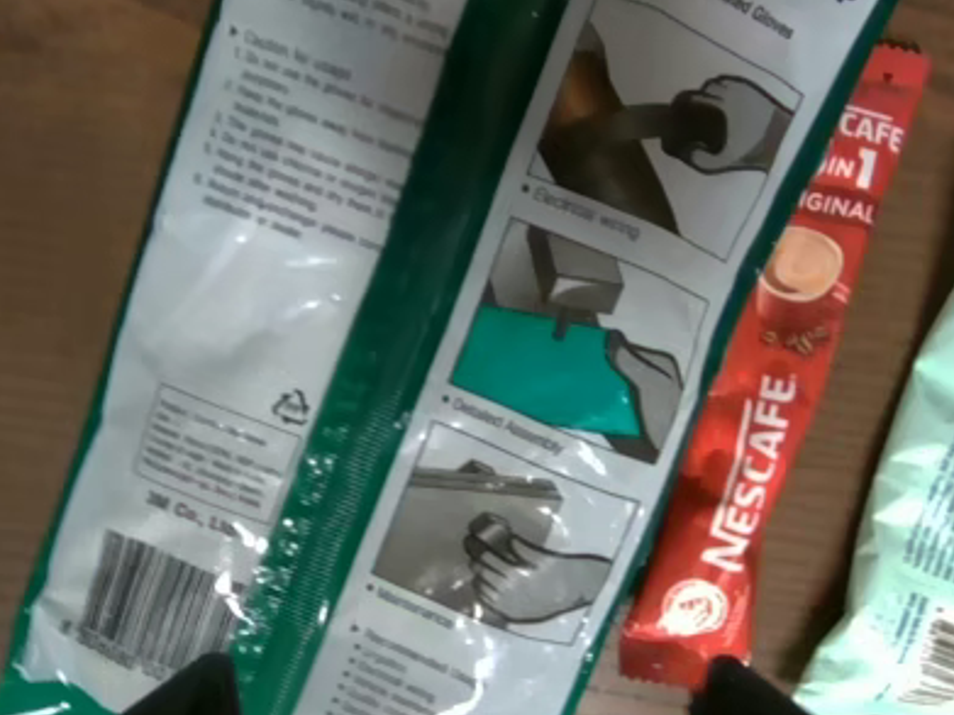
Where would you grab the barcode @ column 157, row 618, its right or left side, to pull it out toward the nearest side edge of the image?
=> Left
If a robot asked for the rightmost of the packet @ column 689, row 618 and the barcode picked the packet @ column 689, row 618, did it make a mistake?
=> No
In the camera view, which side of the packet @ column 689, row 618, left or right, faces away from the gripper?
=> Right
